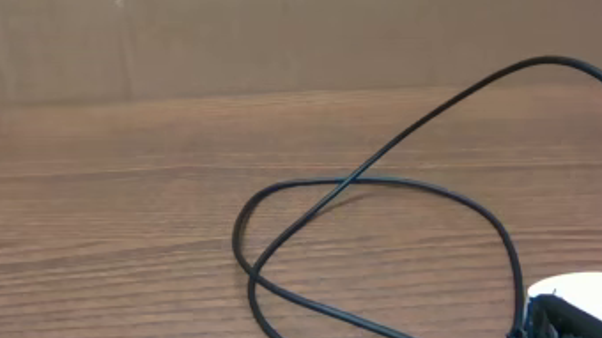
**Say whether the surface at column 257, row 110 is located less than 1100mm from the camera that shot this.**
yes

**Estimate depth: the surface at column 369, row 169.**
roughly 489mm

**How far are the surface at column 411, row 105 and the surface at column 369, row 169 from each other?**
roughly 130mm

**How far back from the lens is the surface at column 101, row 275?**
roughly 381mm

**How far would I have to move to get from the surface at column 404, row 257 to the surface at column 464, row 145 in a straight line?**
roughly 163mm

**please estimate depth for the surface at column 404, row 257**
roughly 394mm

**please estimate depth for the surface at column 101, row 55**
roughly 608mm

